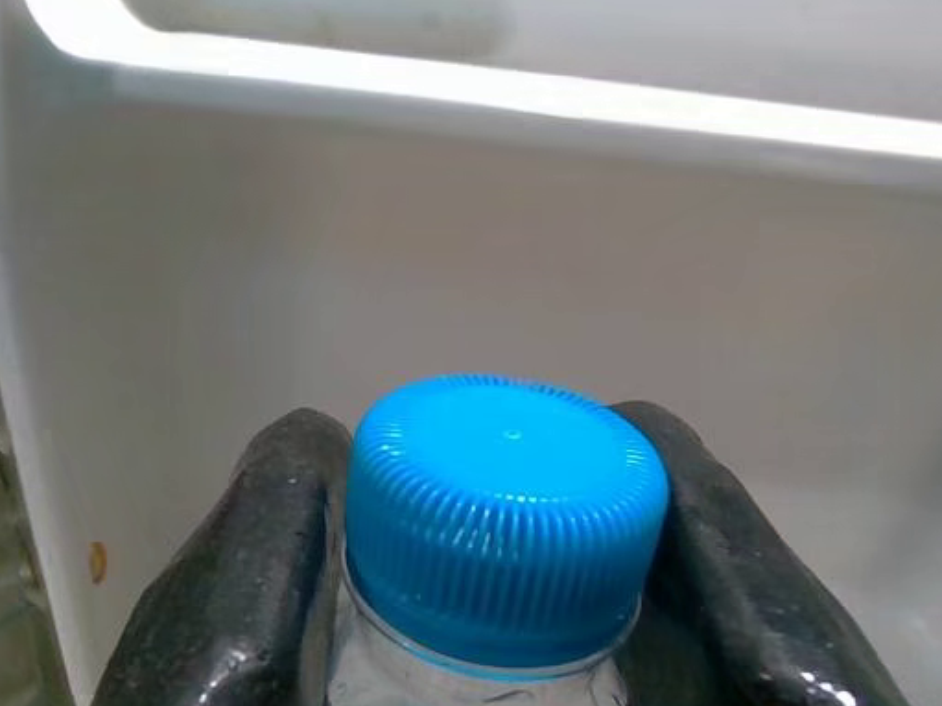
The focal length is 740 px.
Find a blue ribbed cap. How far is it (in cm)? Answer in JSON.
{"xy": [509, 500], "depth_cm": 6.2}
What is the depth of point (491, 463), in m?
0.067
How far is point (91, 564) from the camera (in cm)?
22.1
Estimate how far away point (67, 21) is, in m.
0.141
